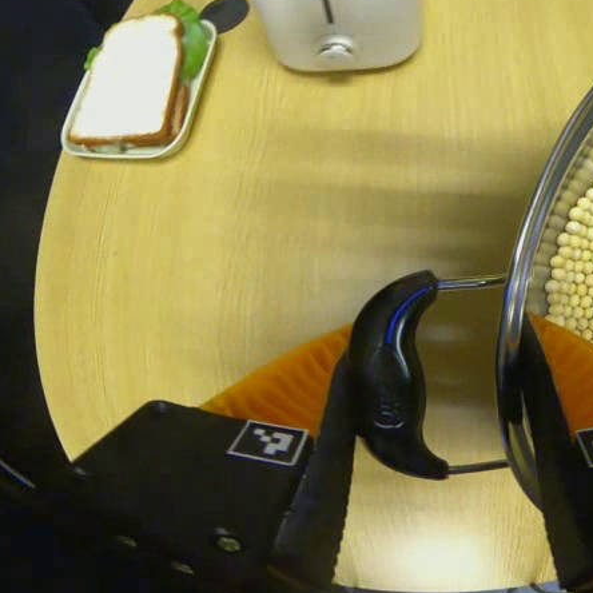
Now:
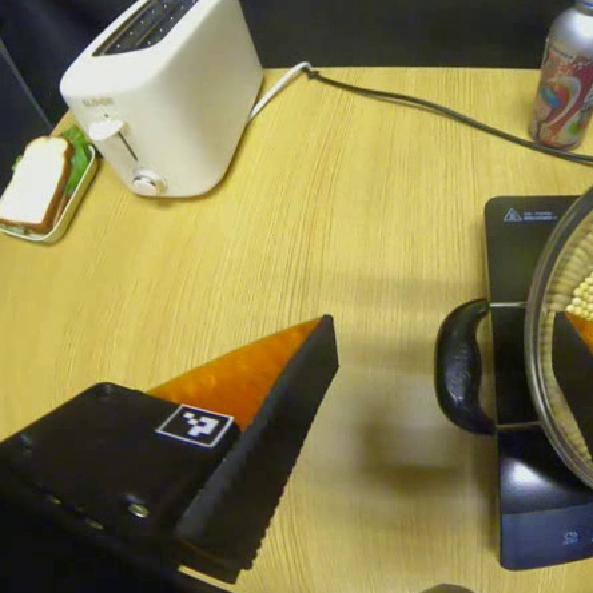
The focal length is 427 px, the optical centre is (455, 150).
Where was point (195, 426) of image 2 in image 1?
on the gripper
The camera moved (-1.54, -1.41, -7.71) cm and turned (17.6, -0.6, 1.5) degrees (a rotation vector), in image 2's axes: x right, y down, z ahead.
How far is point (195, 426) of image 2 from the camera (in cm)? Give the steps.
Match in image 1: it moves with the camera, so can't triangulate
Depth by eye: about 6.0 cm
